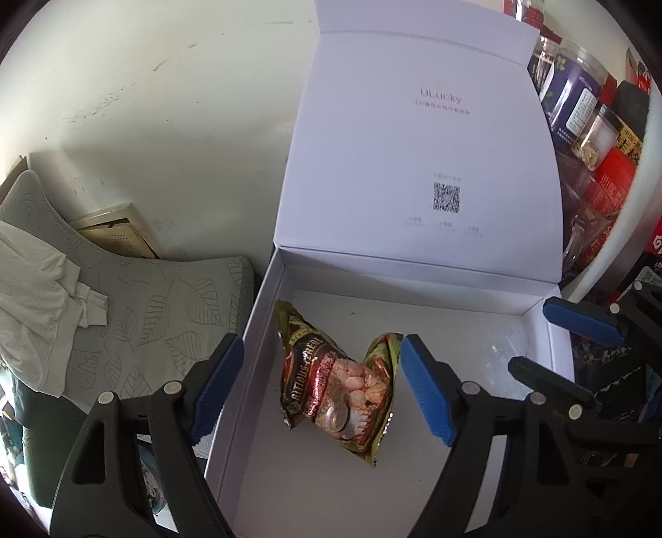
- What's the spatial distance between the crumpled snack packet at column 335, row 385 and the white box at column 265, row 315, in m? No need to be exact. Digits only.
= 0.06
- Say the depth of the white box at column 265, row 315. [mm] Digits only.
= 158
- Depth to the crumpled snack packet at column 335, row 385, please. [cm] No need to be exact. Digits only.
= 12
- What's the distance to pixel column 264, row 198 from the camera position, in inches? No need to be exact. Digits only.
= 19
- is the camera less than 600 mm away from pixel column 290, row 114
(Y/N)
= Y.
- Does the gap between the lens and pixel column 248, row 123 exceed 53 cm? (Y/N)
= N.
